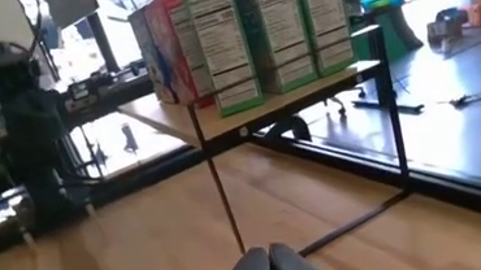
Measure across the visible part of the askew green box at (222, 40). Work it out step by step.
Physical span ≈ 3.9 cm
Endpoints: (201, 47), (244, 34)
Apparent span = √((244 − 201)² + (47 − 34)²) = 45 px
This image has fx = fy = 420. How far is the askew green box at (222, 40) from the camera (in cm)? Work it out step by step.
Depth = focal length × physical span ÷ apparent span = 420 × 3.9 ÷ 45 = 36.4 cm
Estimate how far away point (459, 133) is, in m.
2.54
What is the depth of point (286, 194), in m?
0.56
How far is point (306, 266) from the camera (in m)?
0.09
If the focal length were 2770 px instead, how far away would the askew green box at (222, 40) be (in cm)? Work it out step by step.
Depth = focal length × physical span ÷ apparent span = 2770 × 3.9 ÷ 45 = 240.1 cm
